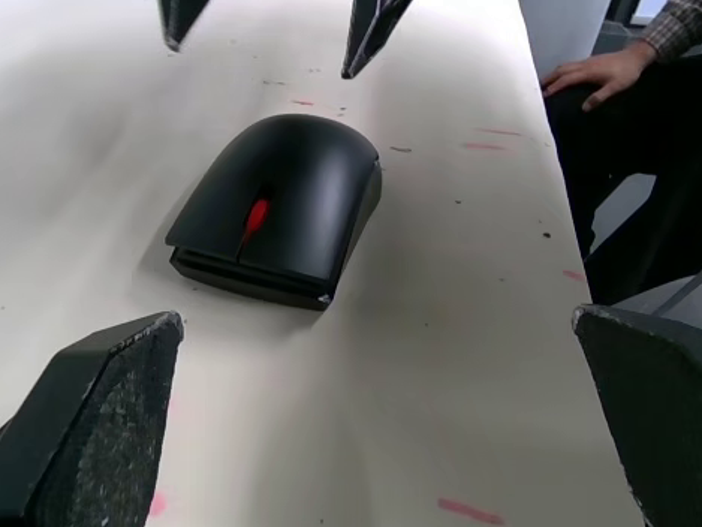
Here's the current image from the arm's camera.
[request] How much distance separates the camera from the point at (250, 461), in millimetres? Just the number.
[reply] 147
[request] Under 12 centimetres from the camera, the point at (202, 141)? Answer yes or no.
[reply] No.
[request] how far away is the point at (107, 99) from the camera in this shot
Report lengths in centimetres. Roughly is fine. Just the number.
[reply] 30
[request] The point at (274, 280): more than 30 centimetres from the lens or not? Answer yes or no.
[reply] No.
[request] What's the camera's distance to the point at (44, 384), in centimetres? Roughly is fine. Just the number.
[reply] 7
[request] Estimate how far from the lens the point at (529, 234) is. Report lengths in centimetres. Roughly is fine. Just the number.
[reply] 24
